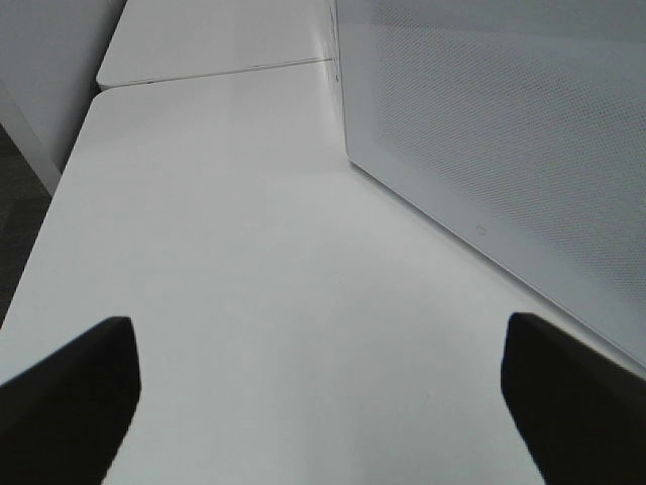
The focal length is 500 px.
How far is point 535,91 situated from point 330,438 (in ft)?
0.86

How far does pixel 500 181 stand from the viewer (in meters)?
0.36

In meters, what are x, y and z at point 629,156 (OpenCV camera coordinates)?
(0.164, -0.034, 0.268)

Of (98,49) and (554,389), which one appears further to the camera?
(98,49)

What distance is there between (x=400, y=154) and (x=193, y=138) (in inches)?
10.96

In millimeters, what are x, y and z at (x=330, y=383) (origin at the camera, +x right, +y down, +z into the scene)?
(7, 122, 375)

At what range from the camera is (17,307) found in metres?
0.46

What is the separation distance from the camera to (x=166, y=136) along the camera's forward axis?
24.15 inches

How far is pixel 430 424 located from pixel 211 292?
0.21 m

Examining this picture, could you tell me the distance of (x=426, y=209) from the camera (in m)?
0.47

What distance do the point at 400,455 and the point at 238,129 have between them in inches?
16.11

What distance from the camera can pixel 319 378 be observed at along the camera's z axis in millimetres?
379

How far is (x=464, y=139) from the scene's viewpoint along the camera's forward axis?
368mm

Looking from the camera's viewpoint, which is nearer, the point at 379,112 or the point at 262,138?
the point at 379,112

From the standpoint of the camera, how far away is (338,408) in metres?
0.36

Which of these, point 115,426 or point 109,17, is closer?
point 115,426

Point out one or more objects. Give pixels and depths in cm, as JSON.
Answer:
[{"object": "white table", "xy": [243, 253], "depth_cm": 47.2}]

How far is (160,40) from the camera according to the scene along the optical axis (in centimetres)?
78.6
